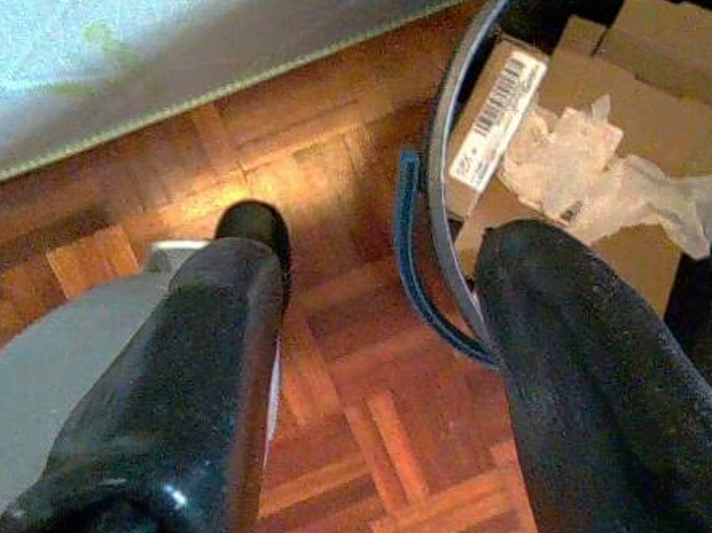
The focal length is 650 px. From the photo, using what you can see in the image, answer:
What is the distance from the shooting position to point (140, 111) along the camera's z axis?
0.589 m

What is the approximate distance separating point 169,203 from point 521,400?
22.98 inches

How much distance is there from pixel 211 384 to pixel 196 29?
0.393m

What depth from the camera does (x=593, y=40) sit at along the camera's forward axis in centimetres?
47.3

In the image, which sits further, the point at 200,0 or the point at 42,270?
the point at 42,270

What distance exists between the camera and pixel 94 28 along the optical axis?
1.180 feet

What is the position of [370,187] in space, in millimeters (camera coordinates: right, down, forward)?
(14, -77, 641)

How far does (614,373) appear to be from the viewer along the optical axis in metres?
0.062

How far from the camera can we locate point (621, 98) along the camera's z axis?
1.582 feet

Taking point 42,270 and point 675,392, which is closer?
point 675,392

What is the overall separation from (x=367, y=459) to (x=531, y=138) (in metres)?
0.383

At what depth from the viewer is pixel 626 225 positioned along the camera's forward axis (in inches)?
19.35

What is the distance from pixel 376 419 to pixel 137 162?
0.352 m

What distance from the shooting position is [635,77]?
47.7 cm

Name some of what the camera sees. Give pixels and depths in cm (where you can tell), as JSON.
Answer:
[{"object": "crumpled clear wrapper", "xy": [600, 174]}, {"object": "dark round bin", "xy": [426, 233]}, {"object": "parquet floor", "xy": [391, 488], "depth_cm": 69.4}]

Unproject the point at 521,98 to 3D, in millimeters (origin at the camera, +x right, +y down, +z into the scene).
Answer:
(119, -120, 470)

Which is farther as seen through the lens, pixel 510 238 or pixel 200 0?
pixel 200 0

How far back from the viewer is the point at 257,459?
7.7cm
